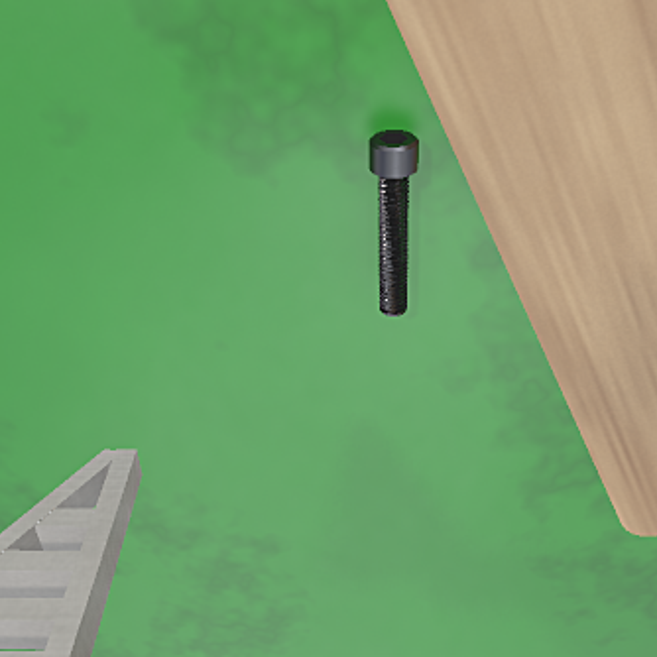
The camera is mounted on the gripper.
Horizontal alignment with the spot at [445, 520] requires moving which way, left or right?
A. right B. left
A.
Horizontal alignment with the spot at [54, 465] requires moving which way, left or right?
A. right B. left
B.
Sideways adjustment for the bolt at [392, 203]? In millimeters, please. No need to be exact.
left 4 mm
